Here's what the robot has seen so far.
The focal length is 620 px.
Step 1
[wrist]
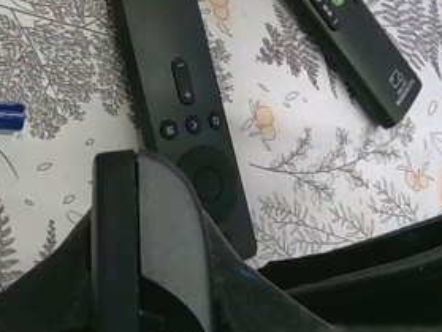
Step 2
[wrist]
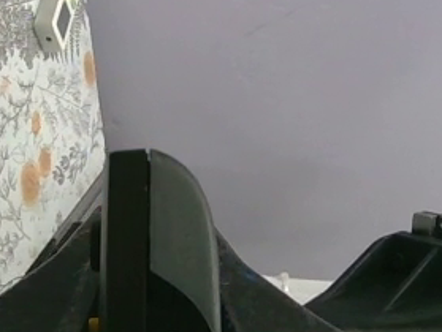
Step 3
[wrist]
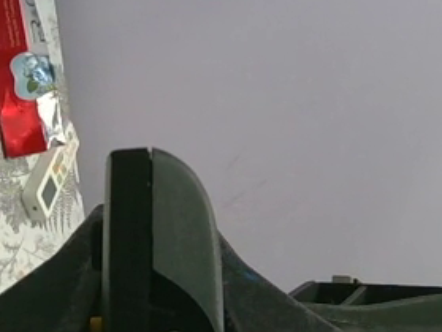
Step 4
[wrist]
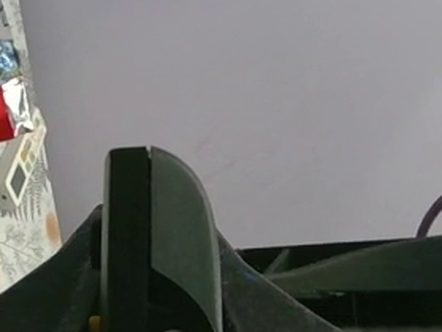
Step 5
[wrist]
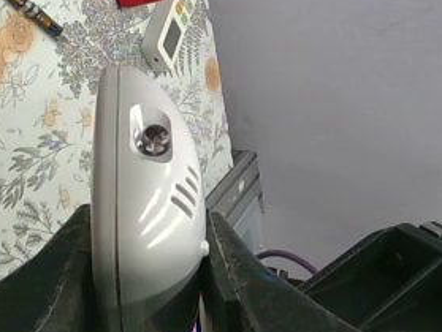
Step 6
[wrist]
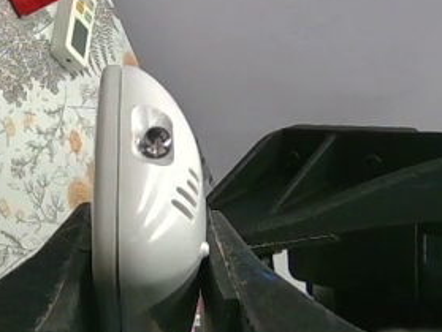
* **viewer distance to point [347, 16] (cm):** 71.8
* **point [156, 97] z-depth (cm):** 11.2
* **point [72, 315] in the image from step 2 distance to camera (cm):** 8.2
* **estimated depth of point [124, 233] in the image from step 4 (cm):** 8.7
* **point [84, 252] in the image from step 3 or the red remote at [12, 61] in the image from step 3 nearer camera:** point [84, 252] in the image from step 3
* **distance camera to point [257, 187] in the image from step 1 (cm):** 28.7
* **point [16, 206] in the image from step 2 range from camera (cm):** 49.1
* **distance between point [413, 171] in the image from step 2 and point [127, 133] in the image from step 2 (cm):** 36.0
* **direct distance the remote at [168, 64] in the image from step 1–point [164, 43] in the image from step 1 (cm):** 0.9
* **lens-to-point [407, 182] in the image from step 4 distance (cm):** 79.1
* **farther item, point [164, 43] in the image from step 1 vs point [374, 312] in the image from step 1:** point [164, 43] in the image from step 1
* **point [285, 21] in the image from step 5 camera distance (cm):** 73.4
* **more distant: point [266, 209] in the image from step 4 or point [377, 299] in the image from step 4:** point [266, 209] in the image from step 4
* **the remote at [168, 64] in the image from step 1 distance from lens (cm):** 25.2
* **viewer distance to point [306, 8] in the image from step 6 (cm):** 72.2
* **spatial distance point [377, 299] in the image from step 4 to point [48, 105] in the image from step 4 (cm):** 65.5
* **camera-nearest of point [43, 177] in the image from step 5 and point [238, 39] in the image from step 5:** point [43, 177] in the image from step 5
